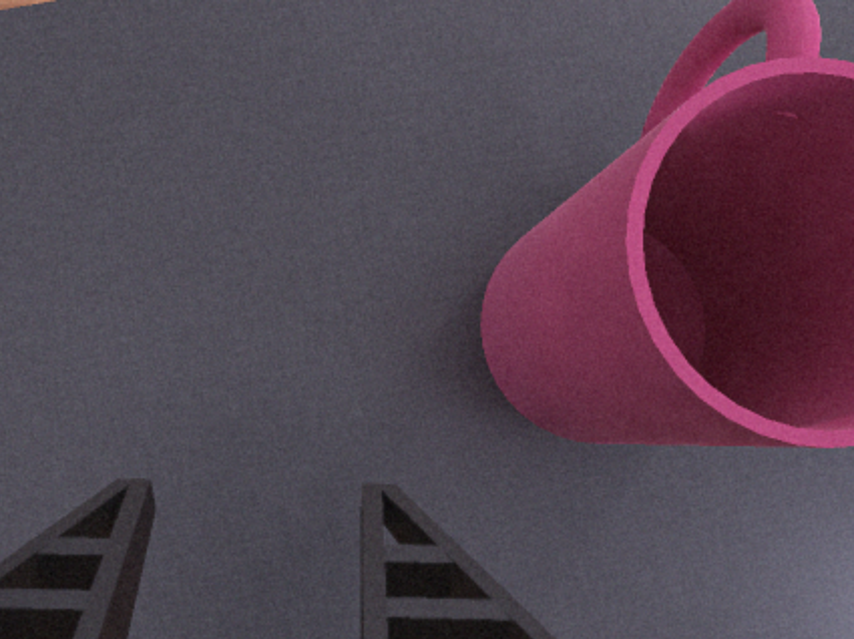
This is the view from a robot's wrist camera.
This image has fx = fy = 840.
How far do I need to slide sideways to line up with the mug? 0.119 m right
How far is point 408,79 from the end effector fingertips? ~0.202 m
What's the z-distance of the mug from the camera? ~0.229 m
